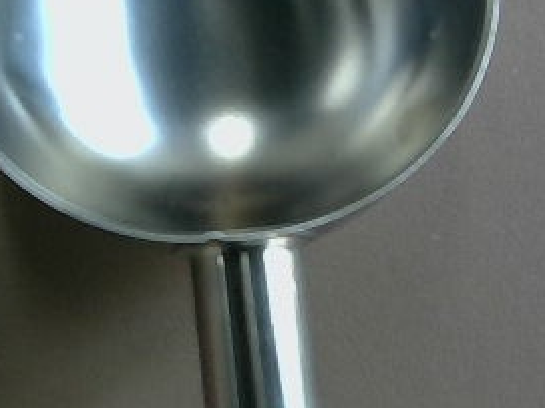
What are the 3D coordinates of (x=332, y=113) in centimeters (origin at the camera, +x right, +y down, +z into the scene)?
(1.1, -1.7, 17.1)

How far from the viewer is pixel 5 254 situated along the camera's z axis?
0.631 ft

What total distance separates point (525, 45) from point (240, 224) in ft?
0.263

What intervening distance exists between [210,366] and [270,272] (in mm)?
19

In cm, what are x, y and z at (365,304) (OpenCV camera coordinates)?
(1.9, 2.1, 19.6)

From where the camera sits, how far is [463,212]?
19.8cm

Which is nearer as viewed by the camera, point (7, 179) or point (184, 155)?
point (184, 155)

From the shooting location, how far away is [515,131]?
20.0 cm

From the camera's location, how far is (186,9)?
0.177m

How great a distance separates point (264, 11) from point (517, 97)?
0.060 metres

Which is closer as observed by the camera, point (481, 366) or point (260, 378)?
point (260, 378)

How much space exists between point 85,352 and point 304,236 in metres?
0.064

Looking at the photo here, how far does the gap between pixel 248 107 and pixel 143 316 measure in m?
0.051

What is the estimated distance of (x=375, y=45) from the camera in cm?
17.2

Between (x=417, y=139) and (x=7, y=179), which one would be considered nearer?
(x=417, y=139)

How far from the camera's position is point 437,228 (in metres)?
0.198

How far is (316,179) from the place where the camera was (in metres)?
0.166

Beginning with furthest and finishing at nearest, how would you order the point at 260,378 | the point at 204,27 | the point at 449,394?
the point at 449,394 > the point at 204,27 > the point at 260,378

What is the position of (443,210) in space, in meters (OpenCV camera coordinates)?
(0.035, 0.001, 0.198)

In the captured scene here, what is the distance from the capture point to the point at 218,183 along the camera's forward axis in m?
0.168

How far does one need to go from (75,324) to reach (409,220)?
7.3 centimetres

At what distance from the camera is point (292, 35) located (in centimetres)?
17.5

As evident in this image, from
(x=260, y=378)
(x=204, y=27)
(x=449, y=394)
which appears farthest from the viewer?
(x=449, y=394)
